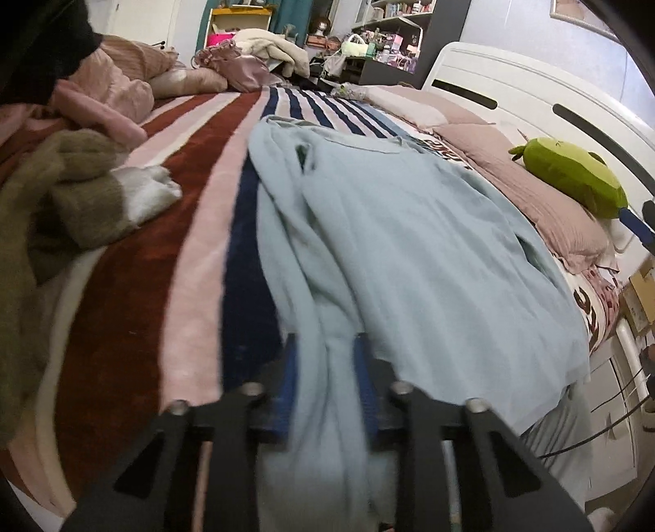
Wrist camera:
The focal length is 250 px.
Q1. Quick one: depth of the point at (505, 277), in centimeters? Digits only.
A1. 21.7

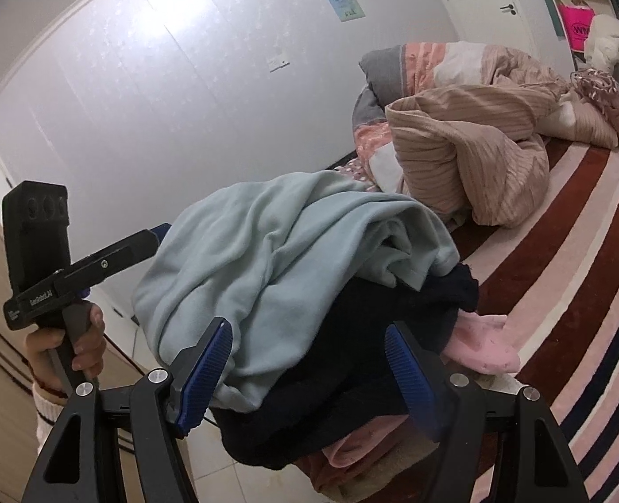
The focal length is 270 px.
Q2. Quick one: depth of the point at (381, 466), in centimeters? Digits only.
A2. 20.2

